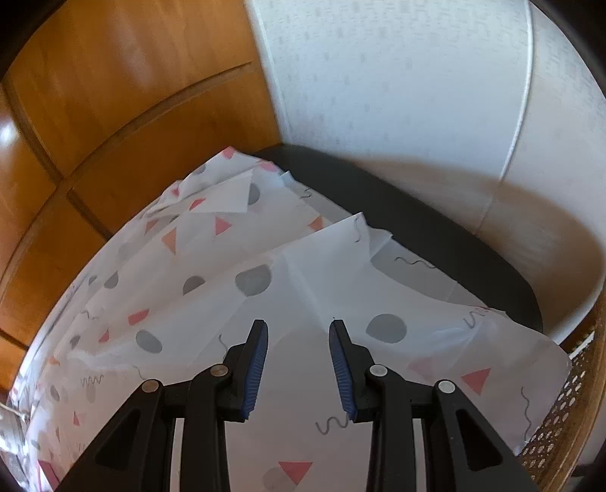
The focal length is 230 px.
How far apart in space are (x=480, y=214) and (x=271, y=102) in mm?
413

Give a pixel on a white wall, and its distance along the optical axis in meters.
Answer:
[397,95], 0.209 meters

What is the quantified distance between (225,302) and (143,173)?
0.287 meters

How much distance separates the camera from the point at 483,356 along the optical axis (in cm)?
14.2

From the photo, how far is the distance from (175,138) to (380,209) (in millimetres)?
336

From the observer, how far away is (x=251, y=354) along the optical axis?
8.9cm

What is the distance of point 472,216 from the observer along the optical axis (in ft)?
0.765

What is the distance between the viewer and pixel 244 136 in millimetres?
388

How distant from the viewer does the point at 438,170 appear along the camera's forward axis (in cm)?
23.8

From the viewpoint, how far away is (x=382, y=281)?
21.7cm

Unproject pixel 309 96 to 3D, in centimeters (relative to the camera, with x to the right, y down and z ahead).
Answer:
(2.0, -27.9, 31.5)

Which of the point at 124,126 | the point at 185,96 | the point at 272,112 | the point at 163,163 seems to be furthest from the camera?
the point at 272,112

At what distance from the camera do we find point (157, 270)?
26.3 centimetres

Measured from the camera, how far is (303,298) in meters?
0.183

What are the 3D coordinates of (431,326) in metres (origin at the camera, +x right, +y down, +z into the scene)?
(0.104, 0.048, 0.154)

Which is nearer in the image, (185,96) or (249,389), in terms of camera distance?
(249,389)

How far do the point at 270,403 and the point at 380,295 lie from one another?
135 millimetres

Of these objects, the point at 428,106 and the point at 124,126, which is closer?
the point at 428,106
